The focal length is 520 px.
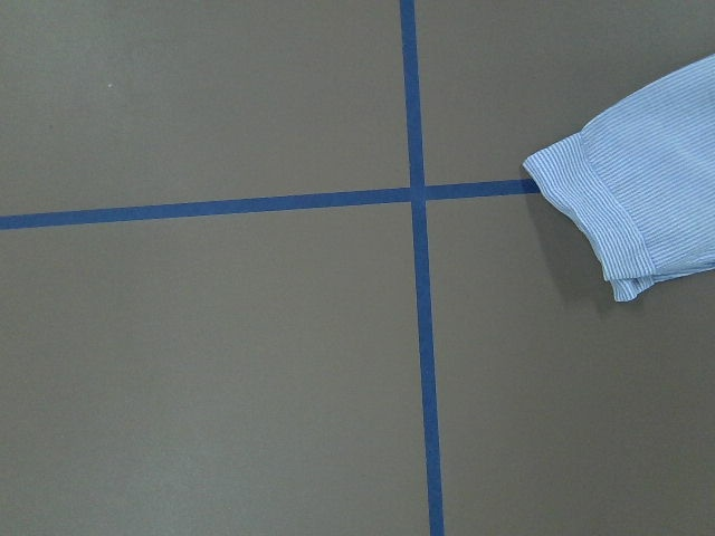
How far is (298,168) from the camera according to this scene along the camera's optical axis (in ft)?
1.22

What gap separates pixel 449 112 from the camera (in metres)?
0.36

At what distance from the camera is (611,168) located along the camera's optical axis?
34.7cm

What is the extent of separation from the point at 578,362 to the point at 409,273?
132 mm

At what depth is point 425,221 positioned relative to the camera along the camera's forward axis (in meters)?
0.36

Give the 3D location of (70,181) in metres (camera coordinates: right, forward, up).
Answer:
(-0.213, 0.386, 0.067)

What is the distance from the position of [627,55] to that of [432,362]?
24.8 cm

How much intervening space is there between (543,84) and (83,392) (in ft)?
1.32

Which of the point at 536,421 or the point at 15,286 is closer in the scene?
the point at 536,421

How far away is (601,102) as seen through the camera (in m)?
0.35

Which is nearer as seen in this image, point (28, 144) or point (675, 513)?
point (675, 513)

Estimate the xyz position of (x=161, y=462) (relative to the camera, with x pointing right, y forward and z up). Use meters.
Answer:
(-0.147, 0.388, -0.143)

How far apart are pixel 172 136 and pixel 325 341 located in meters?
0.19

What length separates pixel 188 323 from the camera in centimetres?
38.3

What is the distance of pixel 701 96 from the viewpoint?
0.34m

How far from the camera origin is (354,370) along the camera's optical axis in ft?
1.23

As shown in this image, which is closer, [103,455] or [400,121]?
[400,121]

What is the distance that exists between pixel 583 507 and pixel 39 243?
0.44 m

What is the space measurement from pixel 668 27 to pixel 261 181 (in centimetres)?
29.6

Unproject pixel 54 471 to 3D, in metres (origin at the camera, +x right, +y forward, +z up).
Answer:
(-0.232, 0.395, -0.154)

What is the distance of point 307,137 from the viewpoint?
1.213ft
